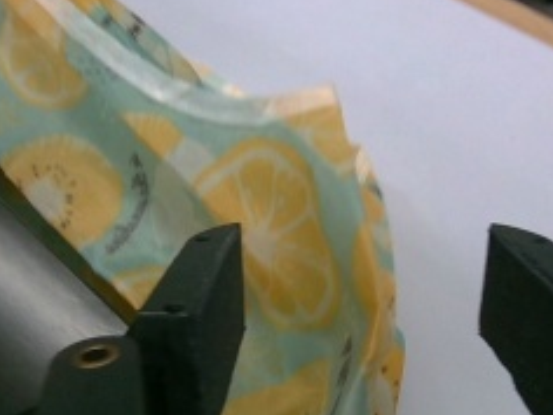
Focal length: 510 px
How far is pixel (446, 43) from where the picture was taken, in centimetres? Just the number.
32.9
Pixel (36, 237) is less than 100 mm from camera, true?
no
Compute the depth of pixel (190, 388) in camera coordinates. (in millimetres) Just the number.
72
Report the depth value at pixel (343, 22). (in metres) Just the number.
0.330
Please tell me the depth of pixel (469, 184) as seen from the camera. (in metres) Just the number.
0.254
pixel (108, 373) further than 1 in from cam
yes
